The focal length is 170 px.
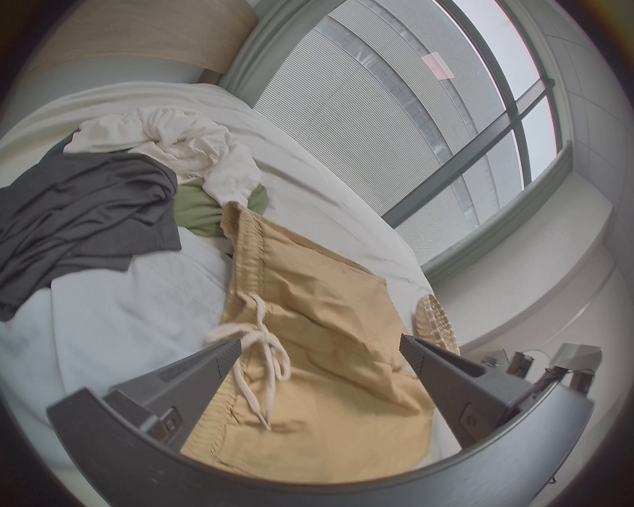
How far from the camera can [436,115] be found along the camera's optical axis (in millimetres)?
857

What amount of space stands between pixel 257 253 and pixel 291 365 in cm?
12.6

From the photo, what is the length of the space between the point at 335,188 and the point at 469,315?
1868 millimetres

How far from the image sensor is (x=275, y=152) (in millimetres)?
513

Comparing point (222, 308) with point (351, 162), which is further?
point (351, 162)

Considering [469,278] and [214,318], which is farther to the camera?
[469,278]

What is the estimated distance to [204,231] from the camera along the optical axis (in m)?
0.199

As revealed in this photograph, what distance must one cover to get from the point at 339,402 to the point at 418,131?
148.3 centimetres

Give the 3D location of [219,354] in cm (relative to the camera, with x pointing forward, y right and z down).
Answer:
(7.0, -4.8, 5.0)

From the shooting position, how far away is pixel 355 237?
1.813ft

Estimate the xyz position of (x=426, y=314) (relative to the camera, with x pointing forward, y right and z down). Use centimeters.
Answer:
(43.1, 32.3, 17.7)

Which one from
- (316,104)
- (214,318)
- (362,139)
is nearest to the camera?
(214,318)

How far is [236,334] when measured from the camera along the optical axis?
0.134 m

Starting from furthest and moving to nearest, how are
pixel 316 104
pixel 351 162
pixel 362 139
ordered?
pixel 351 162 > pixel 362 139 > pixel 316 104

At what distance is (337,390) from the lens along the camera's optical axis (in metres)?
0.187

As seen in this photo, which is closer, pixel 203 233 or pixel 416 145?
pixel 203 233

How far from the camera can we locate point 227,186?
9.15 inches

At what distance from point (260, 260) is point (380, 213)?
4.701 ft

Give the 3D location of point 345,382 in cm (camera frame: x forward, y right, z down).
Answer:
(20.1, 4.1, 17.8)

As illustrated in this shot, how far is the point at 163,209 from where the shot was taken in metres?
0.149

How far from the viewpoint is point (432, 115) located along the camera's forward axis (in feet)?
2.820

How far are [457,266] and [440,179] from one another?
3.337 feet

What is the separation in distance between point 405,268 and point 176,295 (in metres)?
0.919
